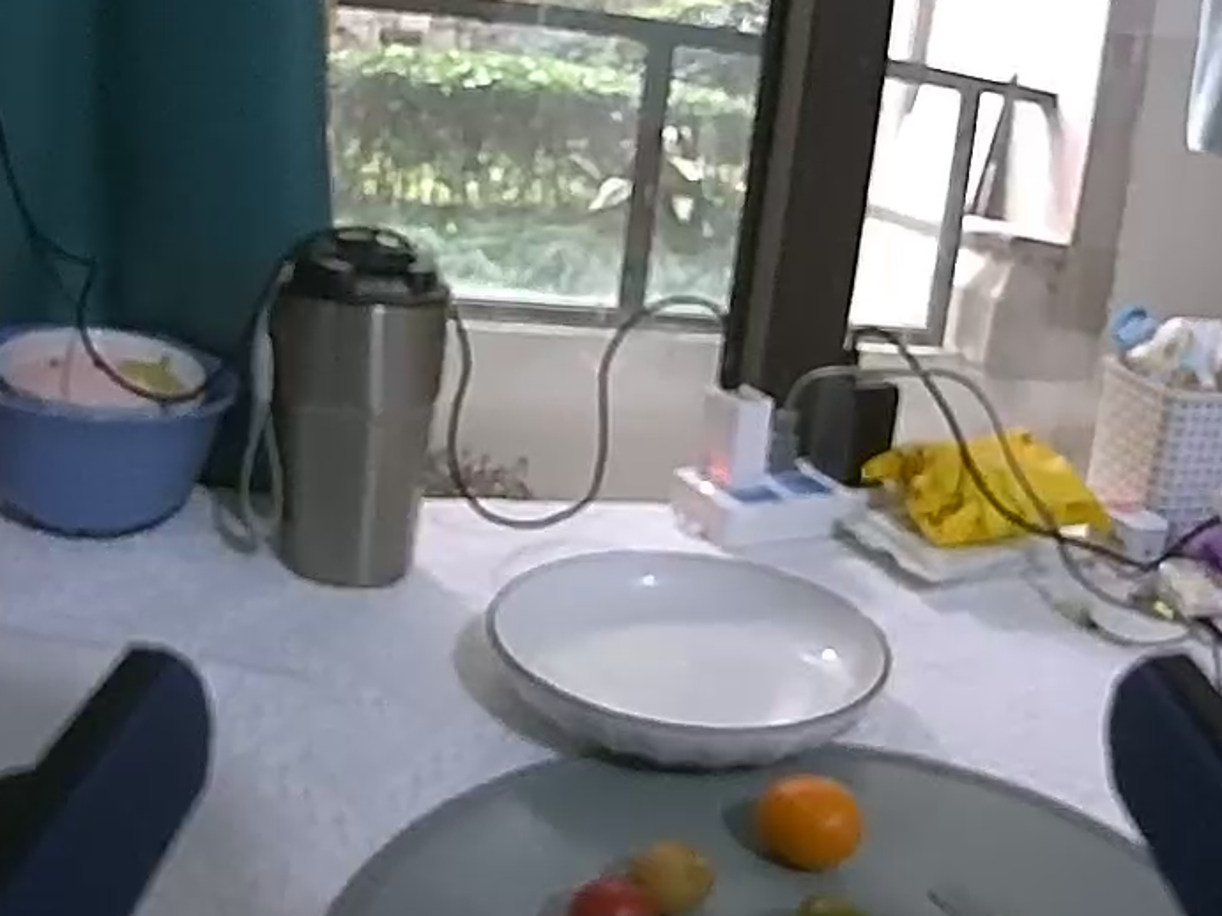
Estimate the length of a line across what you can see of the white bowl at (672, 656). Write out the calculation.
True size ≈ 17.3 cm
Edge pixels: (501, 659), (890, 659)
Size in pixels = 890 - 501 = 389 px
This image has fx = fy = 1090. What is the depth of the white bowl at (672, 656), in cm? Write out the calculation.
Depth = focal length * true size / size in pixels = 1090 * 17.3 / 389 = 48.5 cm
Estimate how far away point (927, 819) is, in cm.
39.0
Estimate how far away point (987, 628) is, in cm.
56.3
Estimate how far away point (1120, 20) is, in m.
0.90
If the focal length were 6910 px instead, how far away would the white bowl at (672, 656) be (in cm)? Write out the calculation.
Depth = focal length * true size / size in pixels = 6910 * 17.3 / 389 = 307.3 cm
